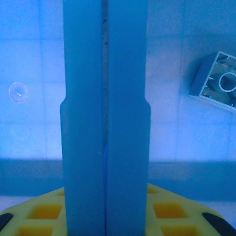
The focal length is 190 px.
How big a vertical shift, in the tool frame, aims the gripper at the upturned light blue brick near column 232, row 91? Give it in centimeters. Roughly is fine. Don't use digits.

Up: three centimetres

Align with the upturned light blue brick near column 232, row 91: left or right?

Right

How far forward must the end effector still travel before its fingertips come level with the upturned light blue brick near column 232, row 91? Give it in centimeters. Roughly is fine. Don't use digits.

Six centimetres

